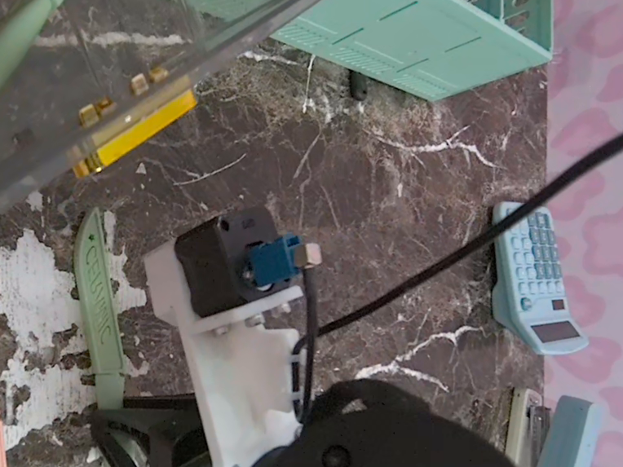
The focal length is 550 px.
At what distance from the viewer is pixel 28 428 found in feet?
0.78

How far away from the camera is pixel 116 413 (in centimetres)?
24.3

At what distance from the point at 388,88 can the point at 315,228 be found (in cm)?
14.9

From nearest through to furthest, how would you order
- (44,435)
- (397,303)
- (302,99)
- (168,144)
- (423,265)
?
1. (44,435)
2. (168,144)
3. (302,99)
4. (397,303)
5. (423,265)

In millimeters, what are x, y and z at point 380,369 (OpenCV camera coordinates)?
(53, 106, 487)

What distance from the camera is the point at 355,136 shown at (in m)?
0.48

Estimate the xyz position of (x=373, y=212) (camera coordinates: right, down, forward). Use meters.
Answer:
(0.043, -0.014, 0.494)

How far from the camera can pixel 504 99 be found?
695mm

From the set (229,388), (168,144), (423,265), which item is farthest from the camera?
(423,265)

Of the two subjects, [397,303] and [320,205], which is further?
[397,303]

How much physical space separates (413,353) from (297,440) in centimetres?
41.2

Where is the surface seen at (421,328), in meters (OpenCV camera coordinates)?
(0.089, 0.081, 0.538)

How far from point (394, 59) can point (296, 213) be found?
0.14 metres

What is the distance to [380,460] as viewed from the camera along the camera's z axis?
4.80 inches

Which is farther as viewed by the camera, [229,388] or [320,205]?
[320,205]

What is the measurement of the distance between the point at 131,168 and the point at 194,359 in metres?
0.15

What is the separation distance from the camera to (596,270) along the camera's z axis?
0.83 m

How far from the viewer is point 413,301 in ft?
1.75

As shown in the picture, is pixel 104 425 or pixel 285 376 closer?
pixel 285 376

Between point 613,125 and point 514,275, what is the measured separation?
299mm

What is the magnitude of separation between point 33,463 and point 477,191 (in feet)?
1.66

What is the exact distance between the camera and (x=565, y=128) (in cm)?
87.0

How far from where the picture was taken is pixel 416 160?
552 millimetres
